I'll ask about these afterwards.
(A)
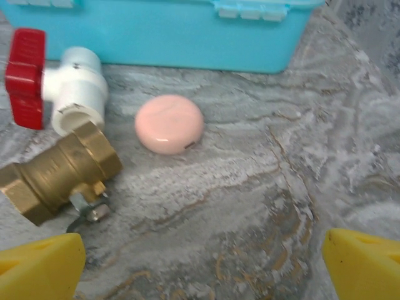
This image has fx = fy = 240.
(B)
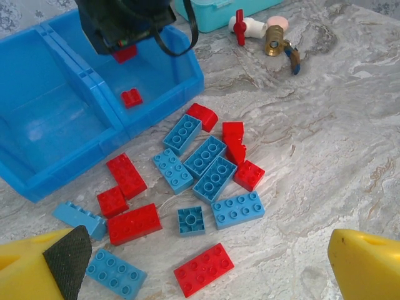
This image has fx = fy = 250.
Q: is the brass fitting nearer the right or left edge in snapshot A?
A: left
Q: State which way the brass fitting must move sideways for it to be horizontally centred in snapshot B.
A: left
